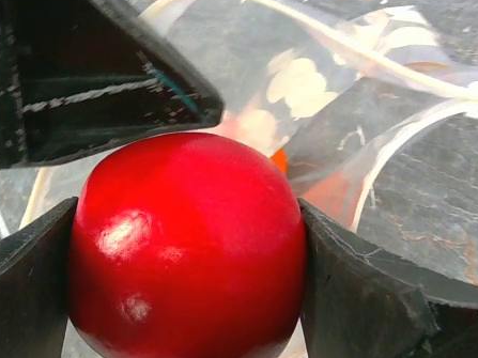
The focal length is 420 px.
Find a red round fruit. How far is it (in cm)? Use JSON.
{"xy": [187, 245], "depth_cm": 10.1}
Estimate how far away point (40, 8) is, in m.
0.108
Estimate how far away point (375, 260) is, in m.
0.090
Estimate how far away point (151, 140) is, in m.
0.130
